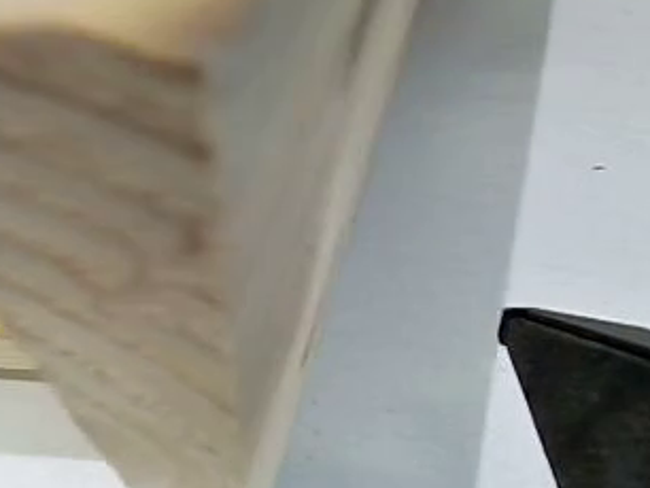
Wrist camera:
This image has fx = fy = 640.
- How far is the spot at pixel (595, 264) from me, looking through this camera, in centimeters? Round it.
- 18cm from the camera.
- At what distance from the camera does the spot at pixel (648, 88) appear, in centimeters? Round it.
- Maybe 21cm.
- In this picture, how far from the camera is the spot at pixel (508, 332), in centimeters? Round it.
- 10cm from the camera.
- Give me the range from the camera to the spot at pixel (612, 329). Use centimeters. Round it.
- The depth is 9cm.
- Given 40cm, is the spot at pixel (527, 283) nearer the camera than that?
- yes
